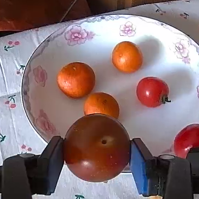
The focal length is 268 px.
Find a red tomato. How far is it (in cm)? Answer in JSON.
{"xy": [194, 138], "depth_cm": 16.2}
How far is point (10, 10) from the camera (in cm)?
31.4
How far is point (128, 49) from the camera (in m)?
0.264
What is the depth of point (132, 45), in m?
0.267
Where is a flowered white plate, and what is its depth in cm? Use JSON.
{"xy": [173, 44], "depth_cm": 28.1}
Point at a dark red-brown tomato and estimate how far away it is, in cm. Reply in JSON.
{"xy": [97, 147], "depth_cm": 14.6}
